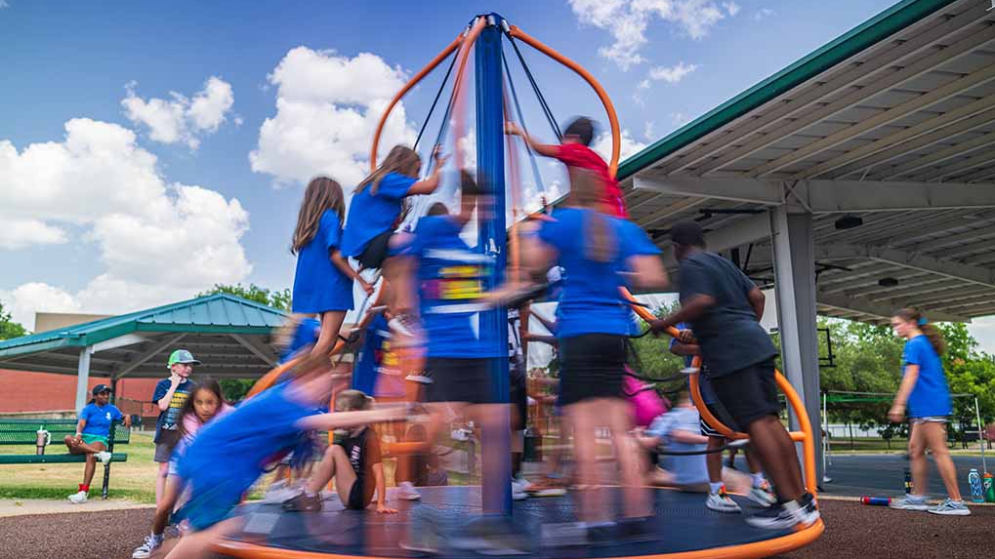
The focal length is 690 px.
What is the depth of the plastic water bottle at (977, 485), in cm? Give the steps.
Endpoints: (974, 468), (977, 502)
Physical size ≈ 33.5 cm
Apparent size = √((977 − 974)² + (502 − 468)²) = 34 px
Depth = focal length × physical size / apparent size = 690 × 33.5 / 34 = 679.9 cm
